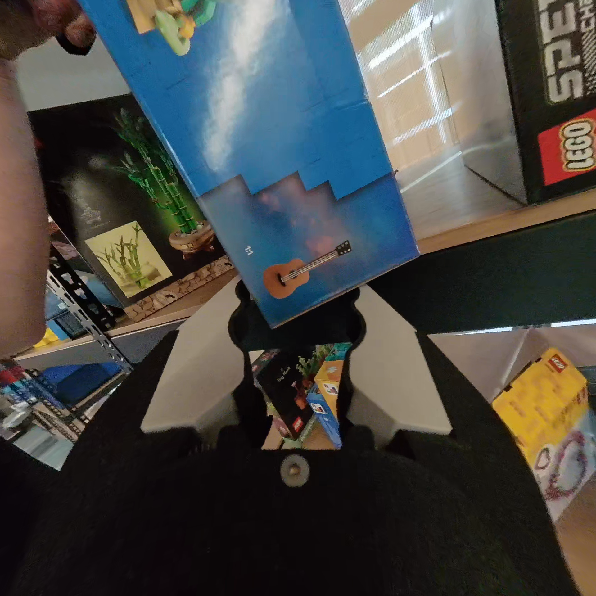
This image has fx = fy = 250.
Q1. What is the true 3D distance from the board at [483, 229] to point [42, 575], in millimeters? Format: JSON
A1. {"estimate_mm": 170}

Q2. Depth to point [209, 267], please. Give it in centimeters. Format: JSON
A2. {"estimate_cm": 39.0}

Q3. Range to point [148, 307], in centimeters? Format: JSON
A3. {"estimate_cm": 35.1}

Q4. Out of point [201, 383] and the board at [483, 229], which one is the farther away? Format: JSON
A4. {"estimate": "board at [483, 229]"}

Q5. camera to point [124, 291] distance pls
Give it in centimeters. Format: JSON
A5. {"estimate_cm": 33.5}

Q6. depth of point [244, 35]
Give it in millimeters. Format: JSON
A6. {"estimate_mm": 86}

